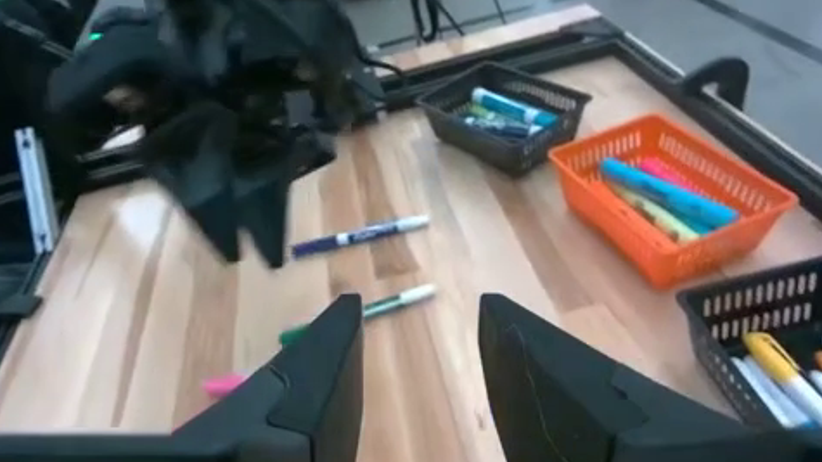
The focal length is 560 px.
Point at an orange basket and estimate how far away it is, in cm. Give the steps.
Location: (648, 137)
Endpoints: (606, 130), (740, 255)
Span in the image = √((740 − 606)² + (255 − 130)²) = 183 px
Actual span ≈ 15.3 cm
Depth = focal length × actual span / span in the image = 560 × 15.3 / 183 = 46.8 cm
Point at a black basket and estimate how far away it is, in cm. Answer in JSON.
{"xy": [513, 154], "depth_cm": 53.9}
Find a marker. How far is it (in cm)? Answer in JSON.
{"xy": [317, 246], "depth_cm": 54.4}
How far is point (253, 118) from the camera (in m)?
0.331
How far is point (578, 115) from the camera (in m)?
0.563
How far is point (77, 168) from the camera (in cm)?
71.7
